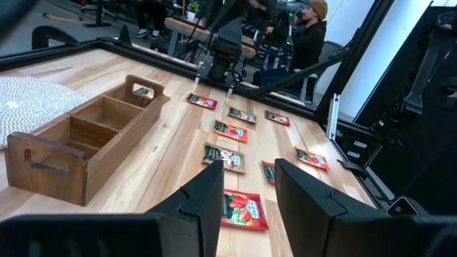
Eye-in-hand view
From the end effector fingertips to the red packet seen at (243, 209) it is 22.0 cm.
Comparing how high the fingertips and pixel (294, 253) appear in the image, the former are higher.
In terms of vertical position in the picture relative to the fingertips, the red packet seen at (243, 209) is further down.
